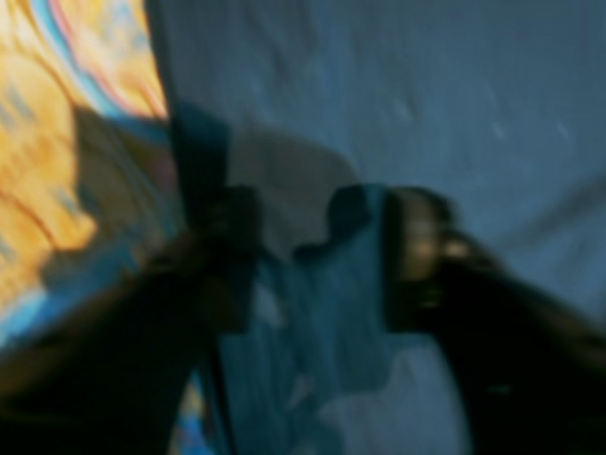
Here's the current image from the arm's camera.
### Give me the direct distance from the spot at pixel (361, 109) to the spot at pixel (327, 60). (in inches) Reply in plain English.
Straight line: 0.7 inches.

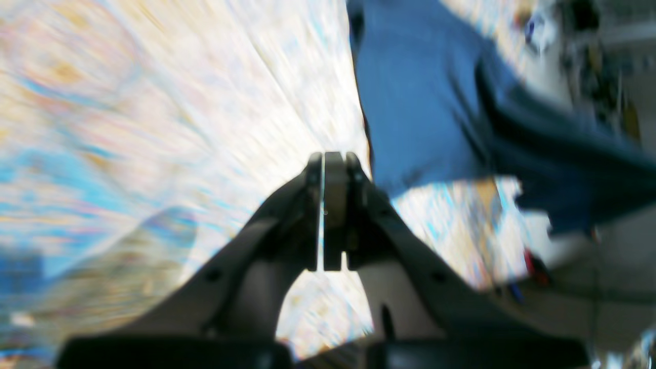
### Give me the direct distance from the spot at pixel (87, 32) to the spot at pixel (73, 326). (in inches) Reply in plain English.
Straight line: 8.4 inches.

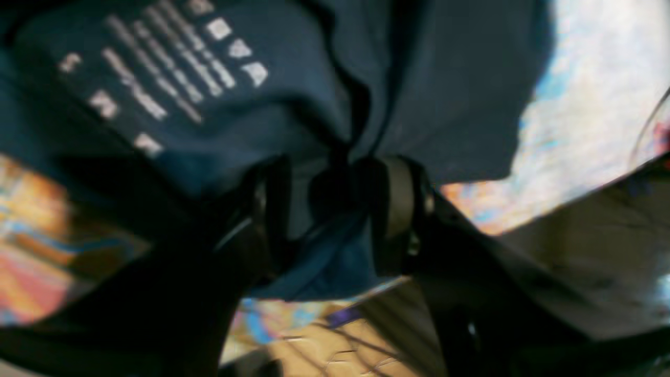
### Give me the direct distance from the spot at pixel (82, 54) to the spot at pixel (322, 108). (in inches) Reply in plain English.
Straight line: 3.0 inches.

